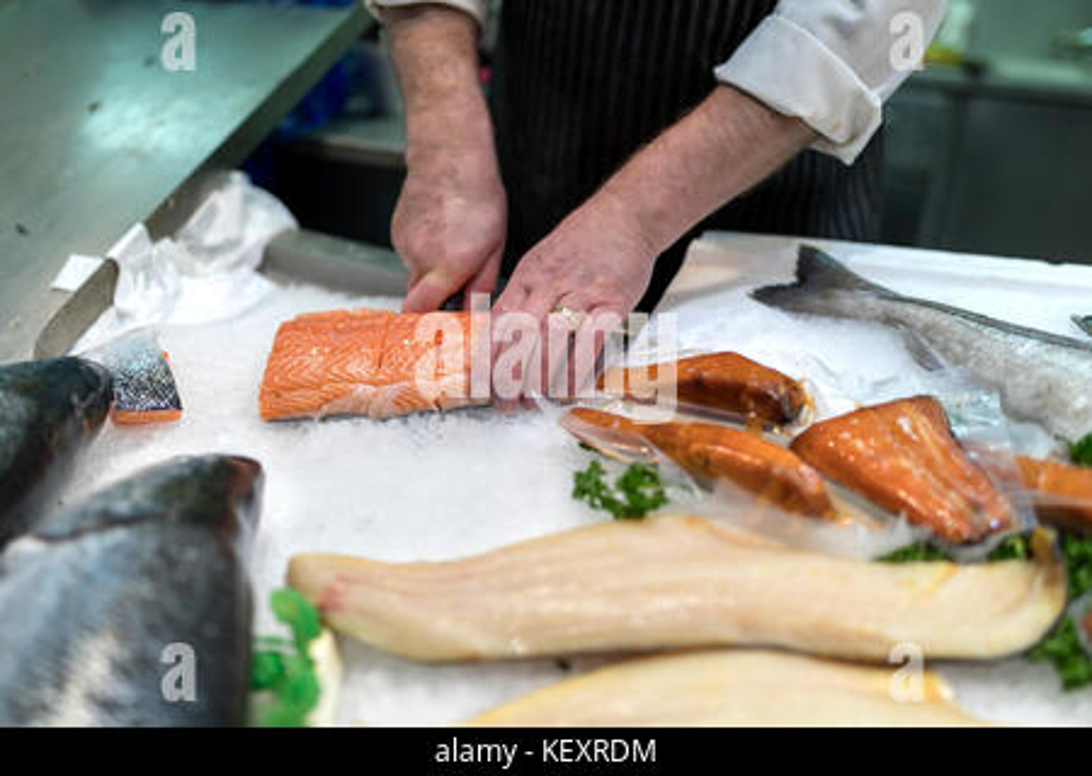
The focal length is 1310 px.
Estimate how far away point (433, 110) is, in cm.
107.5
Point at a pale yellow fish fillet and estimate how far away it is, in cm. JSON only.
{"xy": [683, 597], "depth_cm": 68.8}
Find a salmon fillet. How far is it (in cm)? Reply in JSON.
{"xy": [367, 364], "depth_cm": 88.2}
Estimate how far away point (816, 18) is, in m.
0.916
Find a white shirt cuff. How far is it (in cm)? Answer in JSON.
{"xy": [806, 86], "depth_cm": 91.3}
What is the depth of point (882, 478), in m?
0.755
